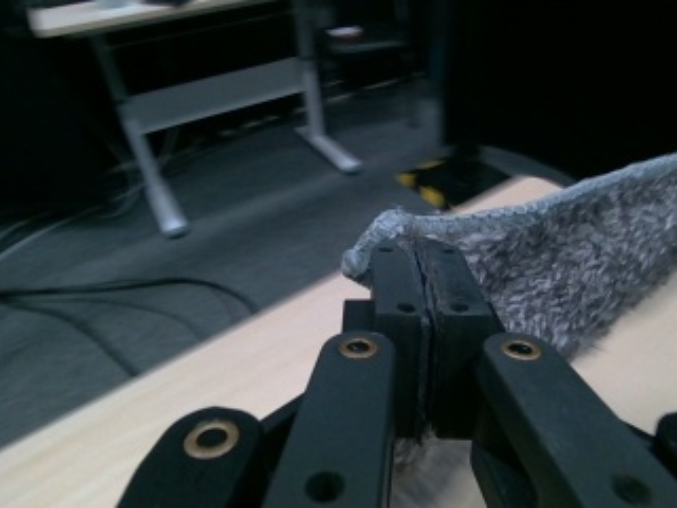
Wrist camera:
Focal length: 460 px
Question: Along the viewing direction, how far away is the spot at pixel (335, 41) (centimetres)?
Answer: 186.9 centimetres

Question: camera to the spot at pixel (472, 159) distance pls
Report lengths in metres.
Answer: 1.807 metres

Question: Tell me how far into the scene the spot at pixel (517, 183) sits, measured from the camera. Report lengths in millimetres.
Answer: 660 millimetres

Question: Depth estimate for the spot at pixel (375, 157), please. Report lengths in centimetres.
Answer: 214.6 centimetres

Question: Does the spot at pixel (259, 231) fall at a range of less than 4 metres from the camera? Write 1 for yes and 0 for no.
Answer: 1

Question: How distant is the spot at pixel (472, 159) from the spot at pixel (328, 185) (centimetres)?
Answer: 61.0 centimetres

